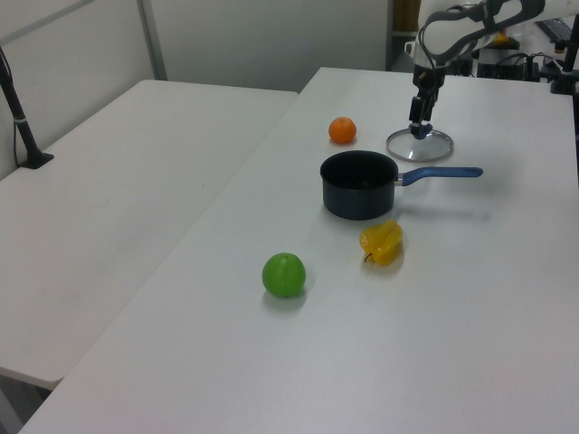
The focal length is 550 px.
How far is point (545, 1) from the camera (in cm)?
98.3
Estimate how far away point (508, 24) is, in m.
1.028
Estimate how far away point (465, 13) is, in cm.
107.3
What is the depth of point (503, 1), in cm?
101.8
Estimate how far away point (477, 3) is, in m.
1.173
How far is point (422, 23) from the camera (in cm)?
123.5
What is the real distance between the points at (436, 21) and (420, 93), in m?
0.228
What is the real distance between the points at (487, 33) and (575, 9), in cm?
15.2
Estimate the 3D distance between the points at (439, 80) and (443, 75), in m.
0.017
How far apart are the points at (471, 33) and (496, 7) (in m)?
0.064
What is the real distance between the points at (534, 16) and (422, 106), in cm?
34.2
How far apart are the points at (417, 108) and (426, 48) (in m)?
0.186
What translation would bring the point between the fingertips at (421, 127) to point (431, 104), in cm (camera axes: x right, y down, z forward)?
2.5, -5.8, -1.1
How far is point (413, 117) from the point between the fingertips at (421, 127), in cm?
8.1
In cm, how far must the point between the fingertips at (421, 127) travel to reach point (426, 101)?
9.2
